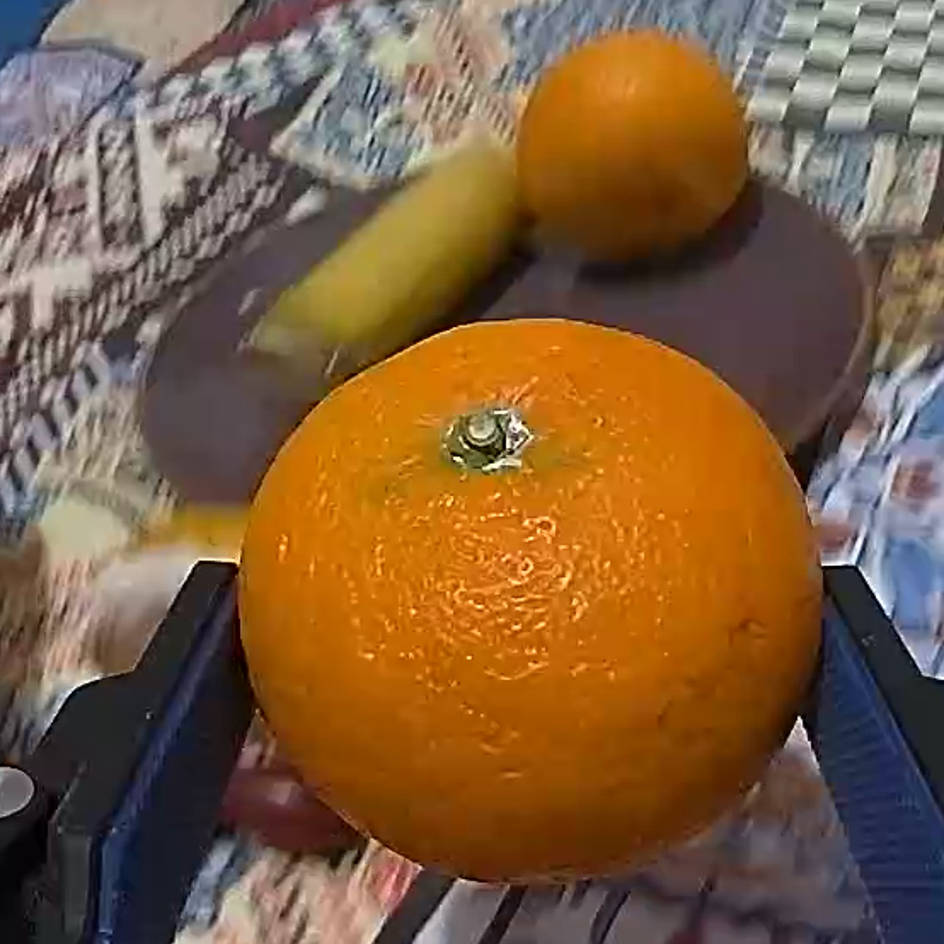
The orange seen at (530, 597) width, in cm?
Somewhere near 5.8 centimeters.
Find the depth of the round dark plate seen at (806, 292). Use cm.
I'd estimate 26.4 centimeters.
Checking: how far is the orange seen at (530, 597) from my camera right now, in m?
Roughly 0.091 meters from the viewpoint.
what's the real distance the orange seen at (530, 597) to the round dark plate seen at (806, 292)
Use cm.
19.1 centimeters or so.
